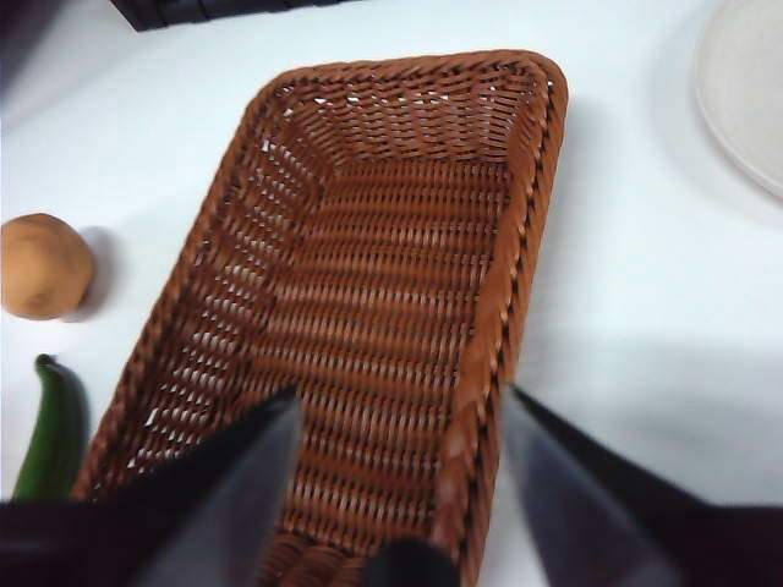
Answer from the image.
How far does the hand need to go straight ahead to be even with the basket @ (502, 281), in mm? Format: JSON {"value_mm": 98}
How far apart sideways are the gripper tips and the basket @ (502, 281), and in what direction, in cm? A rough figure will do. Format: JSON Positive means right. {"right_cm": 4}
